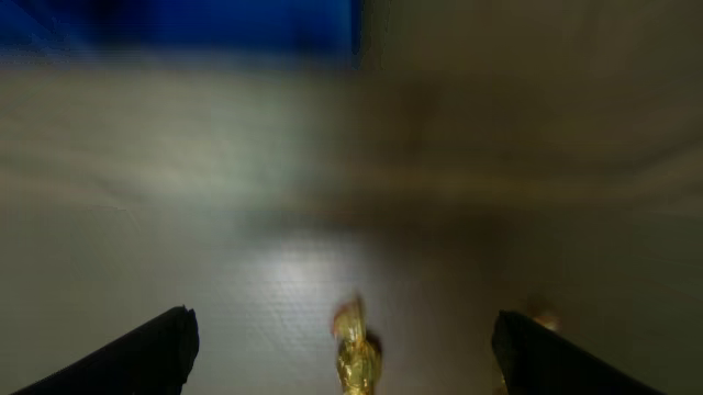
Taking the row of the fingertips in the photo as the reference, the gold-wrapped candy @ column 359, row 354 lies below it.
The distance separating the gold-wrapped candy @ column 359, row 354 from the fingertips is 112mm.
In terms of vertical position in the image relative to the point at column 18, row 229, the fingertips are further down.
